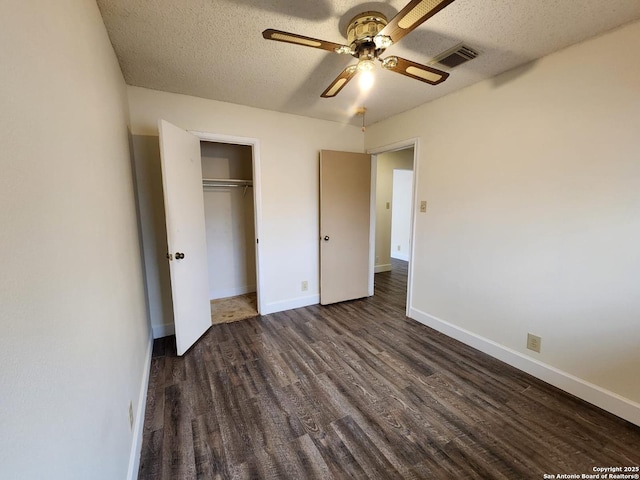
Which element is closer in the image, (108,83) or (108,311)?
(108,311)

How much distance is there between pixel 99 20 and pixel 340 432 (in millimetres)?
2734

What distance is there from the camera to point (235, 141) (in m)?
2.84

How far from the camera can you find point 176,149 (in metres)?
2.24

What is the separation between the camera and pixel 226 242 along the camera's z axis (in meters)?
3.75

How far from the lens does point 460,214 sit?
2.48 meters

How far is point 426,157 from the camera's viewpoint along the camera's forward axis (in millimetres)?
2754

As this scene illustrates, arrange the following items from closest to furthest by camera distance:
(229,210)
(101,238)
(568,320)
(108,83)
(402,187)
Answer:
1. (101,238)
2. (108,83)
3. (568,320)
4. (229,210)
5. (402,187)

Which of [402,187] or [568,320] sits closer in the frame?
[568,320]

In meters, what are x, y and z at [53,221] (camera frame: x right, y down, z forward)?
(-0.73, -0.05, 0.71)

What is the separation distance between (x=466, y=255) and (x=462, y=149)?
998 mm

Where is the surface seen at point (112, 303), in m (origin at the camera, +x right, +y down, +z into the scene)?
(-0.99, 0.30, 1.24)

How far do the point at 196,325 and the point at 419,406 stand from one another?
6.72ft

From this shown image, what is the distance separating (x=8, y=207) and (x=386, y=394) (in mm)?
2098

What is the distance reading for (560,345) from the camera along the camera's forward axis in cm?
191

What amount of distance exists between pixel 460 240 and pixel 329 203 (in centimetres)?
154

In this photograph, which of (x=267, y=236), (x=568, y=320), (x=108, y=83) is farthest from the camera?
(x=267, y=236)

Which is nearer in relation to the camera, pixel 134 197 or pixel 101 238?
pixel 101 238

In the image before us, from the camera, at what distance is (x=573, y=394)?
1842mm

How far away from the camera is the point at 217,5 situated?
4.65ft

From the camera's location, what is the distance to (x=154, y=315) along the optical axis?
8.62 ft

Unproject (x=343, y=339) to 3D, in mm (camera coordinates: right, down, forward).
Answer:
(236, 998, 2602)

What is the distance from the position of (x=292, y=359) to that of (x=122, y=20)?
8.63 ft
